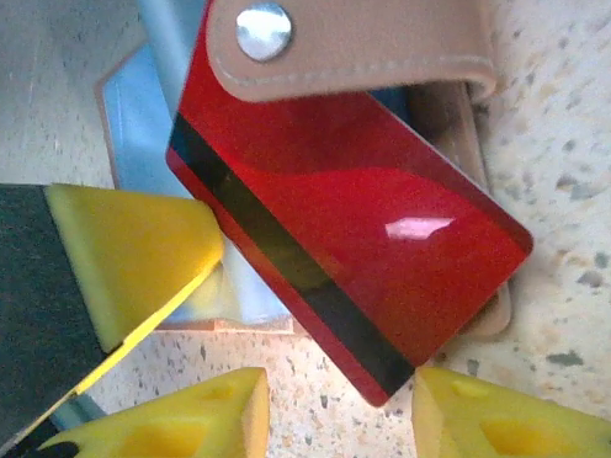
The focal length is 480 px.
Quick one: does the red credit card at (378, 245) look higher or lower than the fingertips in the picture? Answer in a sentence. In the picture, the red credit card at (378, 245) appears higher than the fingertips.
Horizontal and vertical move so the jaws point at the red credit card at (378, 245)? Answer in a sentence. Jog 7 mm to the right and 27 mm up.
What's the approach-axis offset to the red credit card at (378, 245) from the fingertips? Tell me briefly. Still 10 mm.
